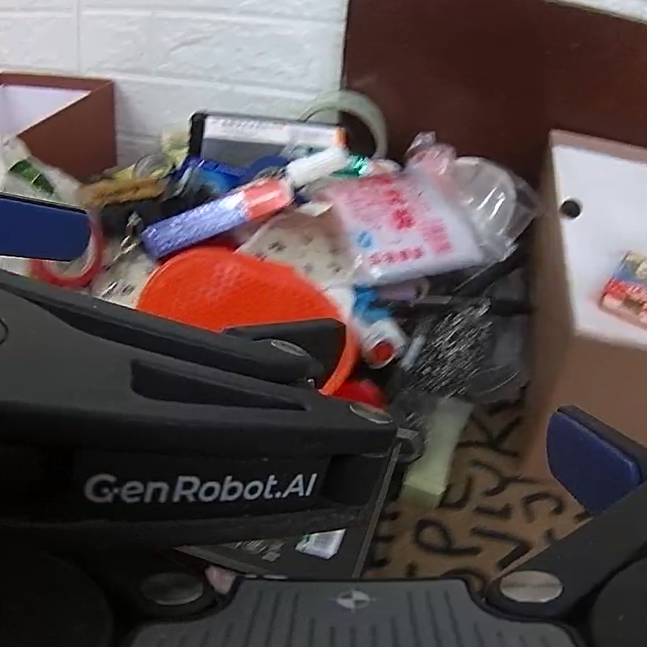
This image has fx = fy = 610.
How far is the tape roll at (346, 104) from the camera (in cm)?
57.1
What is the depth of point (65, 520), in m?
0.06
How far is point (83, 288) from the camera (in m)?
0.35
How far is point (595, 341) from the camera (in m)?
0.29
